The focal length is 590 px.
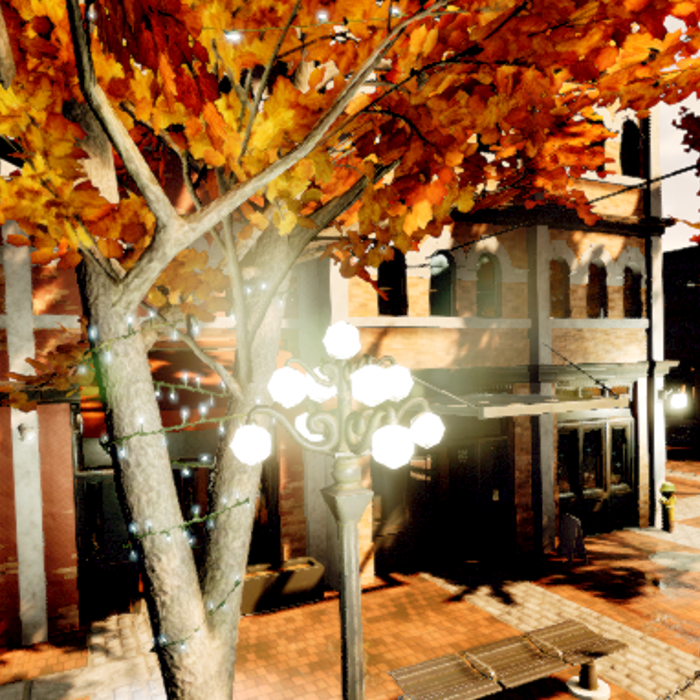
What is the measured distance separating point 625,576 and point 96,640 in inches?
311

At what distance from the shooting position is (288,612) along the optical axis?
8095mm

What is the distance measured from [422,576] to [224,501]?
629 cm

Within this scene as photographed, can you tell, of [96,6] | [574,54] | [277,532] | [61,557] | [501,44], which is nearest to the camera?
[96,6]

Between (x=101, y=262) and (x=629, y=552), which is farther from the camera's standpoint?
(x=629, y=552)

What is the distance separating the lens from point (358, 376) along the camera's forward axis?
341 centimetres

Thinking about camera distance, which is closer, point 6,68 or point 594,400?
point 6,68

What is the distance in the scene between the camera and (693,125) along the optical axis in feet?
32.8

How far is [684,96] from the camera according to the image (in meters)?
4.46

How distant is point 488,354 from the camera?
1037cm

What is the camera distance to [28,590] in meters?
7.40

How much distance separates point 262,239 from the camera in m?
4.67

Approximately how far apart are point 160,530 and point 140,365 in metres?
1.07

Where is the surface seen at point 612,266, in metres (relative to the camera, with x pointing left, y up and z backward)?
(-5.16, 1.59, -11.62)

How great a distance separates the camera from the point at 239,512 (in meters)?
4.20

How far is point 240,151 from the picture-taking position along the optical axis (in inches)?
137

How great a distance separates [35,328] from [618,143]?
35.9ft

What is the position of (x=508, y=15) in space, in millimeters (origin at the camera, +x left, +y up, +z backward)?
(-793, 1656, -3051)

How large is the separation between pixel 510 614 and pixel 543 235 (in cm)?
649

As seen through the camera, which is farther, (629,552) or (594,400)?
(629,552)

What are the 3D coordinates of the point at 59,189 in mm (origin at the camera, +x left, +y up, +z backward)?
(1575, 856, -3251)

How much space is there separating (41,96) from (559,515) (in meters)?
10.8

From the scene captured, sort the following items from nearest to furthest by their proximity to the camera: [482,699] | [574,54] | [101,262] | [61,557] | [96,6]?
[96,6]
[574,54]
[101,262]
[482,699]
[61,557]
